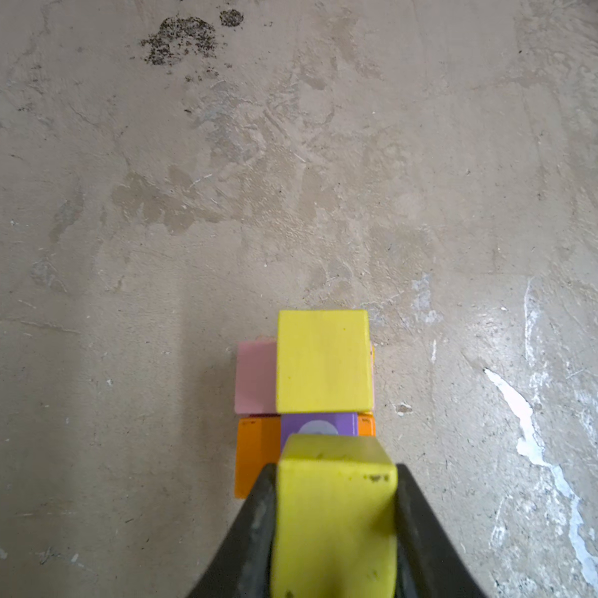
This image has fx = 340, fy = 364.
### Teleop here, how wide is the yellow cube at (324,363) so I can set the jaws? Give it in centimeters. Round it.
3 cm

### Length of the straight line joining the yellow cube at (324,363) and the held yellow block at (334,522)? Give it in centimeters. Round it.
4 cm

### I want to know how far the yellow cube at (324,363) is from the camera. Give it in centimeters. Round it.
10 cm

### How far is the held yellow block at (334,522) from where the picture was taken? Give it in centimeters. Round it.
8 cm

